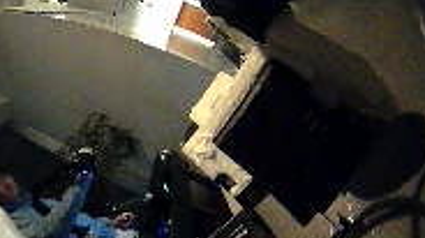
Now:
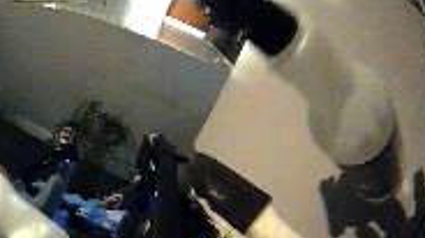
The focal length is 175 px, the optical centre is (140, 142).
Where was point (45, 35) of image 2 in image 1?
[53, 47]
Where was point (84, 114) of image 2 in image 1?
[93, 126]
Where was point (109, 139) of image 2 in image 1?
[119, 153]
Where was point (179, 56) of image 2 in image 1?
[187, 66]
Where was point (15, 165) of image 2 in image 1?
[24, 178]
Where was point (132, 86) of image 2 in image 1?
[142, 98]
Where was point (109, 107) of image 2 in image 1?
[119, 120]
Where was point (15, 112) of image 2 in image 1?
[23, 123]
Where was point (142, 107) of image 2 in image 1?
[151, 119]
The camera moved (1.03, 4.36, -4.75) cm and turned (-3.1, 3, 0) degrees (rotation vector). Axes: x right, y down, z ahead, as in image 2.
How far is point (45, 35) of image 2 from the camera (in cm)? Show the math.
Same point in image 1: (53, 47)
Lens distortion: too large to triangulate
Estimated depth ≈ 177.7 cm
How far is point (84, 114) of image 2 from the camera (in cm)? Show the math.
Same point in image 1: (93, 126)
Lens distortion: small
Without the rotation = (93, 126) rotated by (3.1, -3, 0) degrees = (83, 116)
Shift in y = 116 - 114 = 2 px, too small to triangulate
Estimated depth ≈ 214.3 cm
